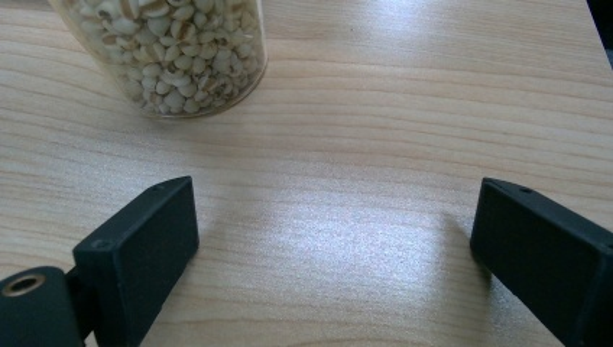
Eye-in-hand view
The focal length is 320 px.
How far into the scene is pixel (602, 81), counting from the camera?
about 5.2 inches
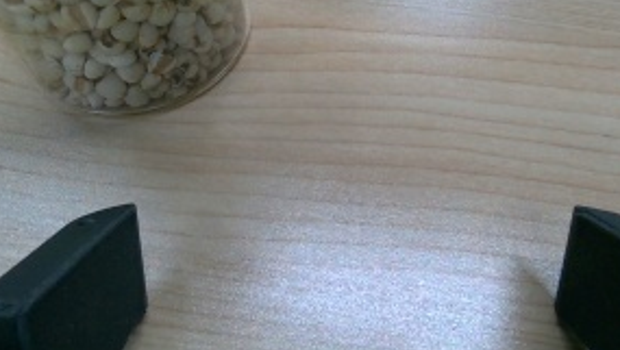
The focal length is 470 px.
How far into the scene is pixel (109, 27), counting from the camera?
about 3.9 inches
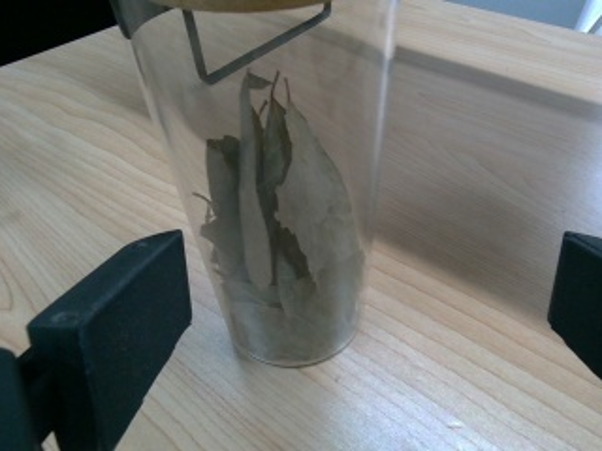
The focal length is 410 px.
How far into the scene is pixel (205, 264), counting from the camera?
about 5.9 inches
